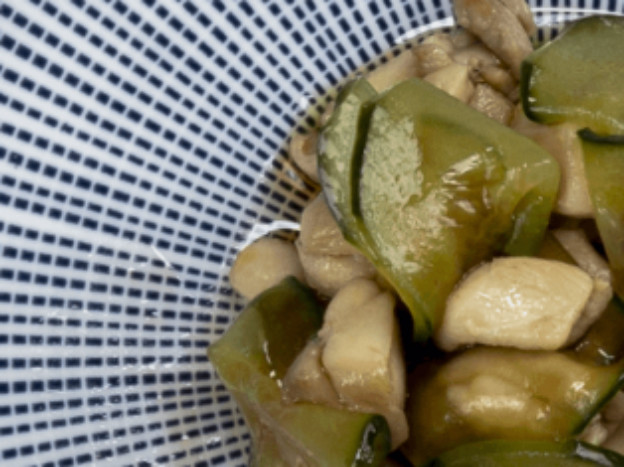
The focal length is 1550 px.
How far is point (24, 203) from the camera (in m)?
0.259
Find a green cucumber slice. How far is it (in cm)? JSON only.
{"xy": [297, 446], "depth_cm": 24.0}
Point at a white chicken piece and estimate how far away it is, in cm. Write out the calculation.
Position in the image: (517, 305)
Opposite edges: (442, 320), (593, 289)
Span in pixels = √((593 − 442)² + (320 − 289)²) = 154 px
Actual span ≈ 2.3 cm
Depth = focal length × actual span / span in pixels = 1550 × 2.3 / 154 = 23.1 cm
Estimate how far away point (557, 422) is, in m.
0.232
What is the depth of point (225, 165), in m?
0.268
